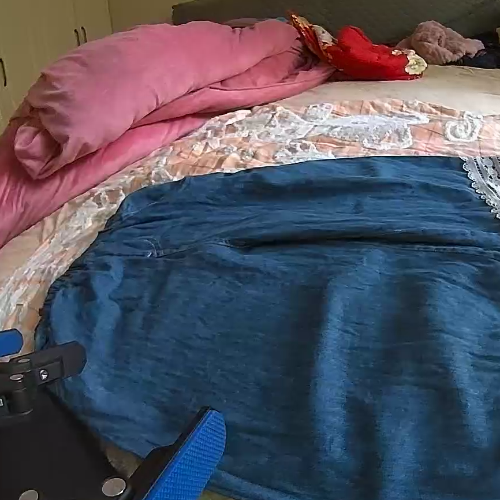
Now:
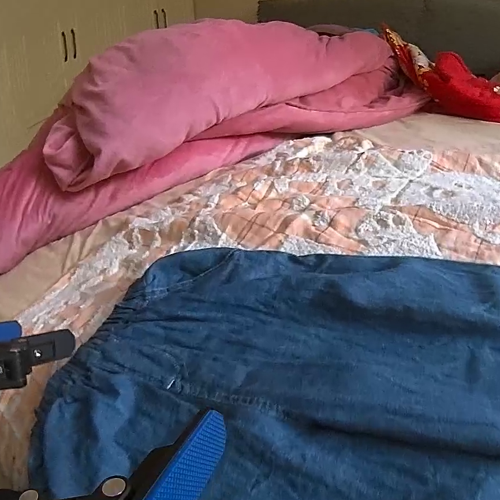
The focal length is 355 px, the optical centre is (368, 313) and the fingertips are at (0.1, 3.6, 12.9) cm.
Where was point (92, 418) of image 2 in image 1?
[92, 285]
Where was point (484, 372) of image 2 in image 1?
[366, 208]
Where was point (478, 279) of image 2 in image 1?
[361, 164]
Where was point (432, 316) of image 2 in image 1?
[326, 183]
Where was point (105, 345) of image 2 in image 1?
[96, 247]
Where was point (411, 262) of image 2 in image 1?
[312, 161]
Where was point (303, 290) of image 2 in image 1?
[237, 183]
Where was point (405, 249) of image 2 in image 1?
[309, 160]
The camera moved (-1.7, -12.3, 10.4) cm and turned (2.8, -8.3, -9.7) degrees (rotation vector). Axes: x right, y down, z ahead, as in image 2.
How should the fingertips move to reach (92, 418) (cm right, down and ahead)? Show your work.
Match in image 1: (92, 285)
Lens distortion: too large to triangulate
Depth by eye ≈ 18.2 cm
Right of the camera ≈ -19.1 cm
Down from the camera ≈ 7.2 cm
Offset = (right, down, depth) − fingertips = (-19.1, 7.2, 18.2) − (0.1, 3.6, 12.9) = (-19.2, 3.6, 5.3) cm
Between the fingers? no
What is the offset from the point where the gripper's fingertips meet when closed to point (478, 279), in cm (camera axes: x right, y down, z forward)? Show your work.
Match in image 1: (361, 164)
Lens distortion: too large to triangulate
Depth by eye ≈ 29.7 cm
Right of the camera ≈ 9.5 cm
Down from the camera ≈ -3.0 cm
Offset = (right, down, depth) − fingertips = (9.5, -3.0, 29.7) − (0.1, 3.6, 12.9) = (9.4, -6.6, 16.8) cm
Between the fingers? no
